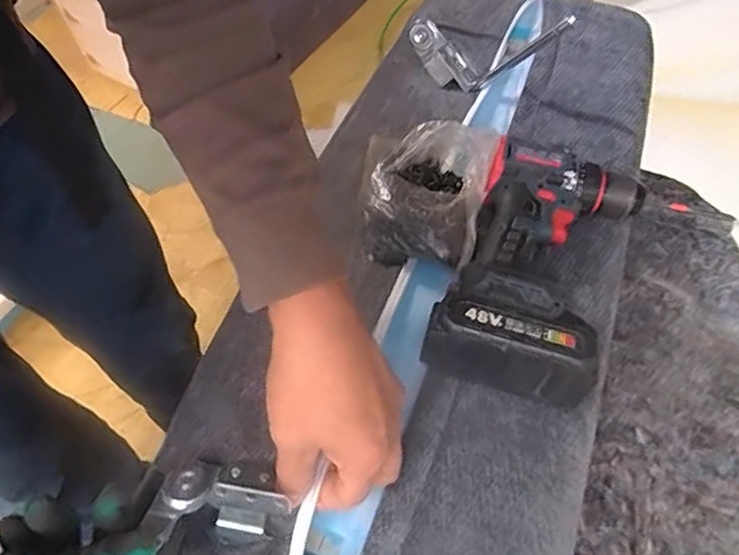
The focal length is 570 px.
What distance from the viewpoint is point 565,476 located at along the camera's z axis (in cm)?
42.3

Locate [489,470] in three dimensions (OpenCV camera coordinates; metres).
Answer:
(0.084, 0.135, 0.420)

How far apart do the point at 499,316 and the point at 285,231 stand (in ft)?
0.534

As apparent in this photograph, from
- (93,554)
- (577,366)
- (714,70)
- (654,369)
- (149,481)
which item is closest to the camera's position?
(93,554)

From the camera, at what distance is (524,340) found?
15.50 inches

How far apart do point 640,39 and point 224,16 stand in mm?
567

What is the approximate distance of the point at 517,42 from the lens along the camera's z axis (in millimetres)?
710

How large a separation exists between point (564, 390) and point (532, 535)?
98 mm

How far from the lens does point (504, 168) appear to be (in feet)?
1.640

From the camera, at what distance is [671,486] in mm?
532

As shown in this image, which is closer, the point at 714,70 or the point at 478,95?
the point at 478,95

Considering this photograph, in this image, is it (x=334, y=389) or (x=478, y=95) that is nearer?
(x=334, y=389)

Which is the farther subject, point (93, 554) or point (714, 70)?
point (714, 70)

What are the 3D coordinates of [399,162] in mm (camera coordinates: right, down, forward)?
(27, -106, 512)

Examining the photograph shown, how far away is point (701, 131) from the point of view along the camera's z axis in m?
1.134

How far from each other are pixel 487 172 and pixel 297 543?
331 mm

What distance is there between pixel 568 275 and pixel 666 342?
0.456 ft

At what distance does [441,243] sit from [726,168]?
3.119 ft

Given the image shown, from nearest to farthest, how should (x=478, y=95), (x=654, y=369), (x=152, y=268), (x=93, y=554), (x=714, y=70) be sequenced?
1. (x=93, y=554)
2. (x=654, y=369)
3. (x=478, y=95)
4. (x=152, y=268)
5. (x=714, y=70)

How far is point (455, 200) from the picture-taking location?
1.636 ft

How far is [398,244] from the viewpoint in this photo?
49.6 centimetres

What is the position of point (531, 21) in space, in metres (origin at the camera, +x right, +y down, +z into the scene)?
(0.203, -0.323, 0.698)

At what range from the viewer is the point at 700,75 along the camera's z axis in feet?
3.627
